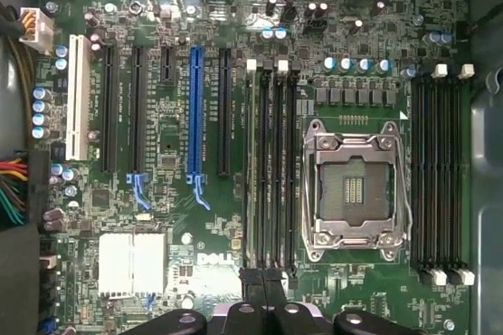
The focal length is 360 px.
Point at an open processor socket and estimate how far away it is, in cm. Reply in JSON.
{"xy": [353, 188], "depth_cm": 26.0}
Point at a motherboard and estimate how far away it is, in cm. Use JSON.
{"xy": [182, 226], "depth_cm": 25.5}
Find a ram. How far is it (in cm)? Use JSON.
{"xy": [253, 172], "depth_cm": 25.8}
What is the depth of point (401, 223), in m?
0.261
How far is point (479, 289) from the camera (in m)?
0.258
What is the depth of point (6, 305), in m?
0.195
